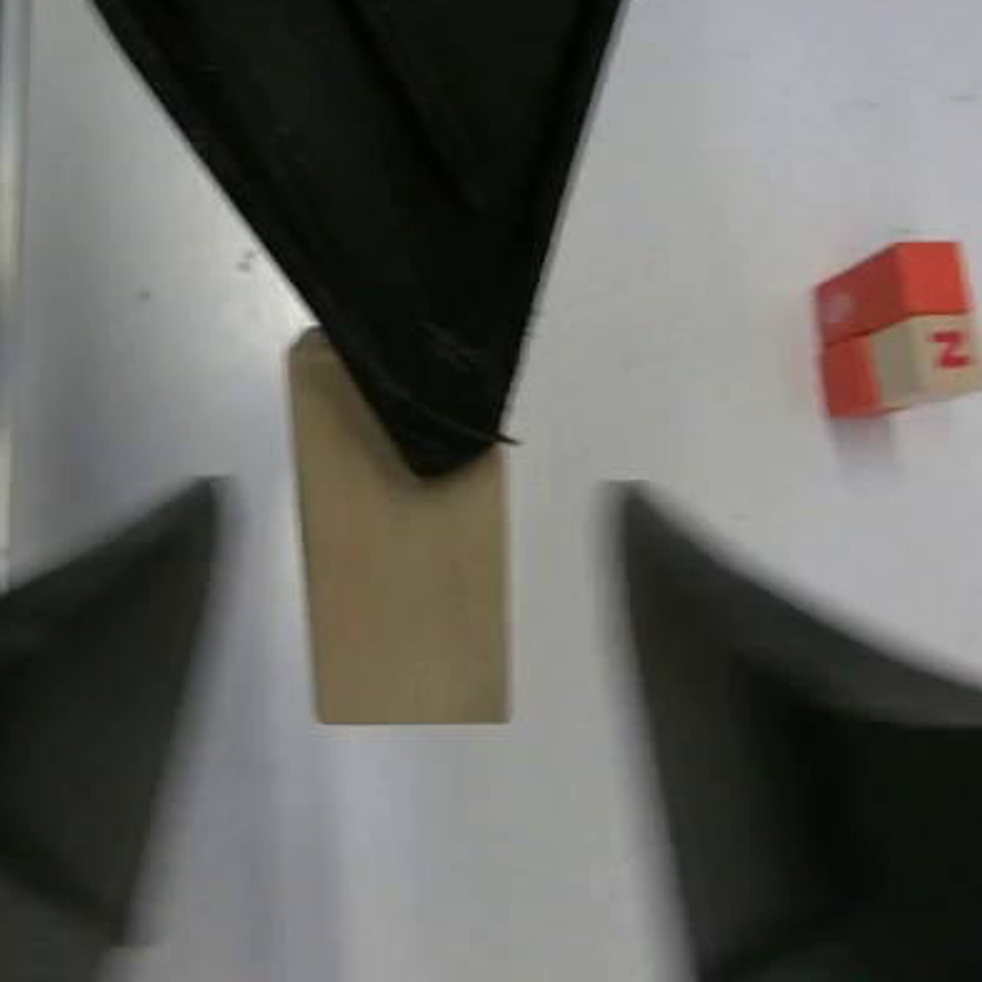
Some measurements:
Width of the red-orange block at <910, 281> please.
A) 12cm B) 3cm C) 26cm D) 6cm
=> B)
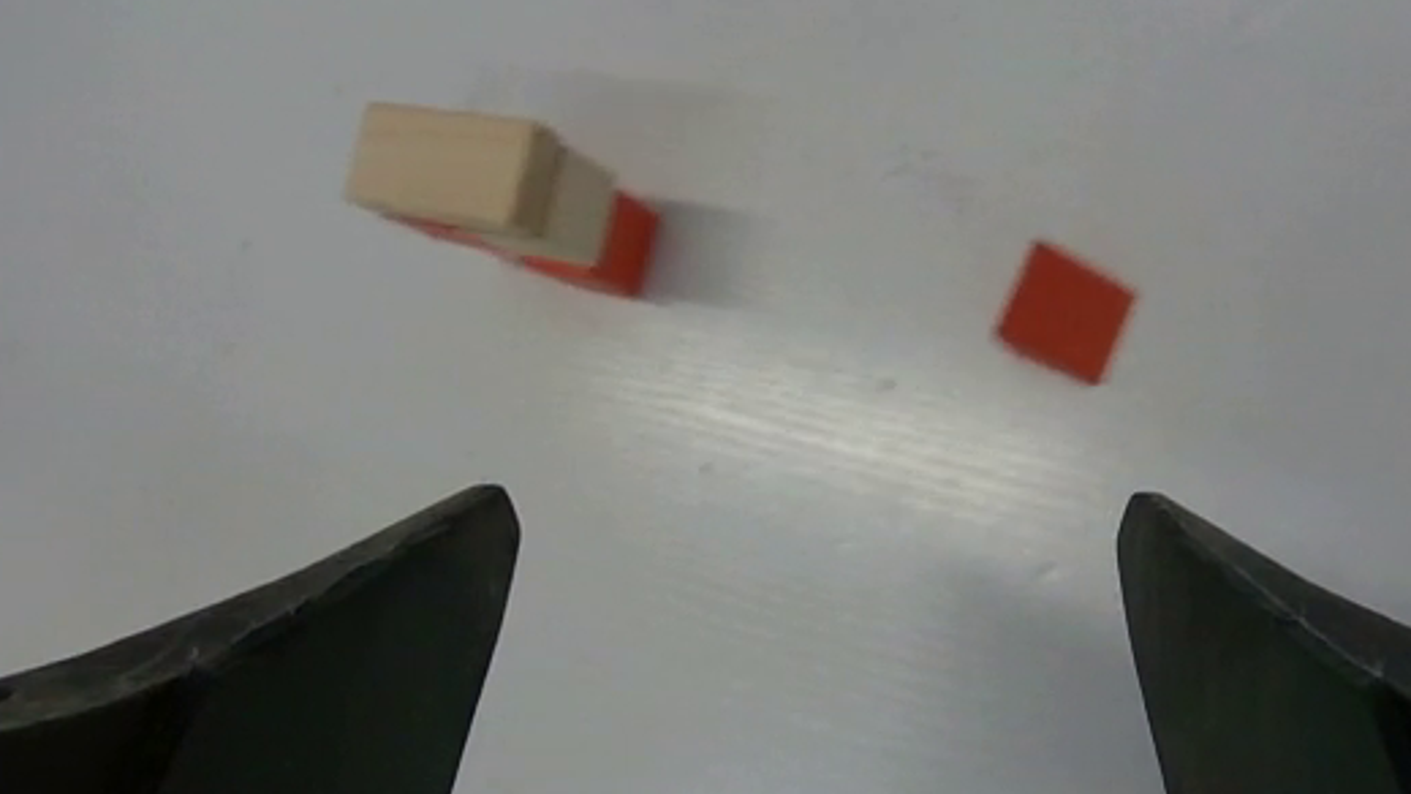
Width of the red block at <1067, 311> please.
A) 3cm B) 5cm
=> A)
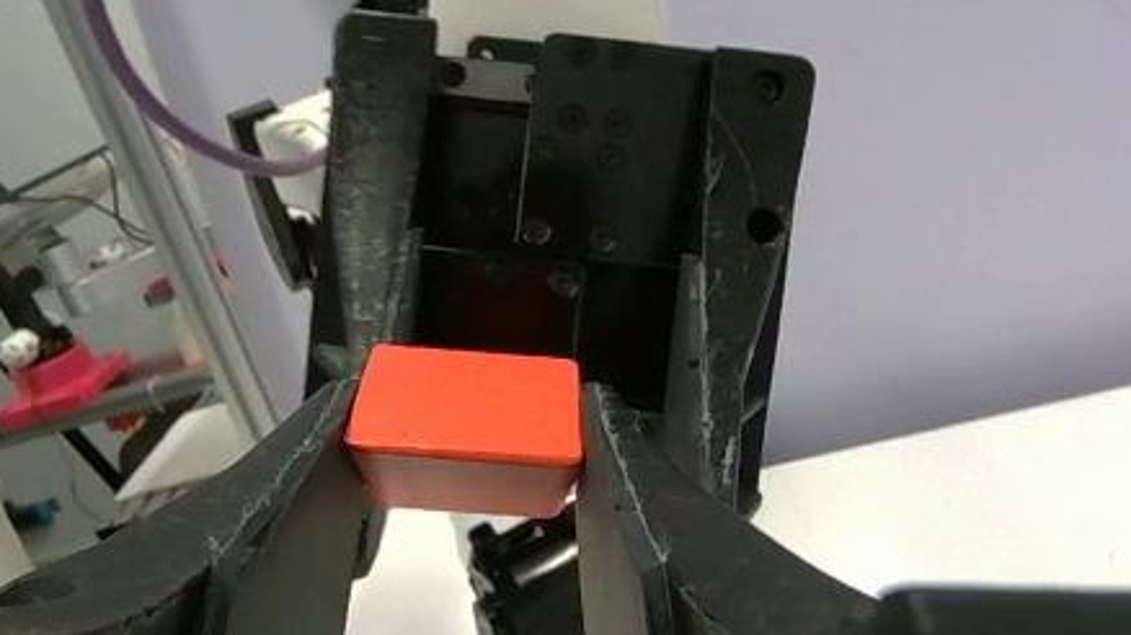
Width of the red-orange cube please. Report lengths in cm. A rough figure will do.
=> 3cm.
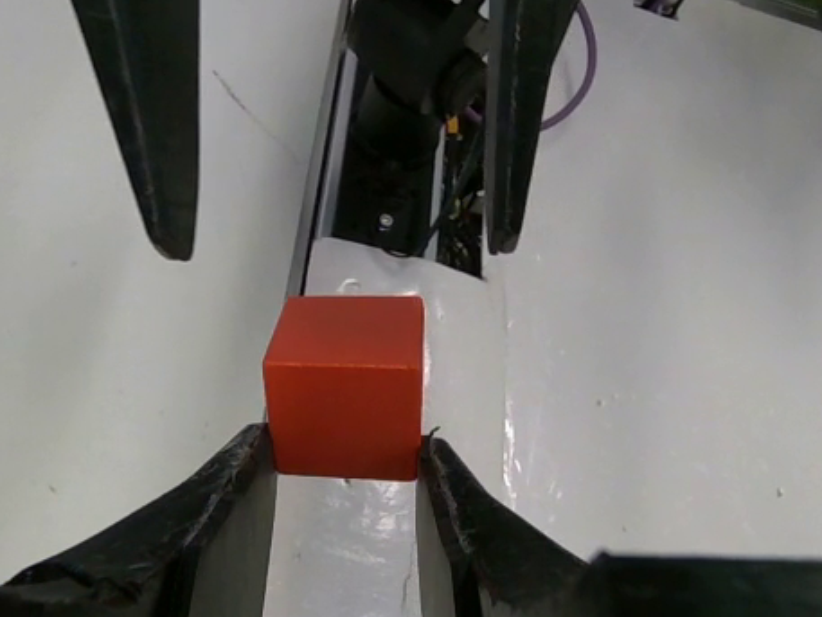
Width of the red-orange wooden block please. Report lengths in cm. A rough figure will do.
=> 3cm.
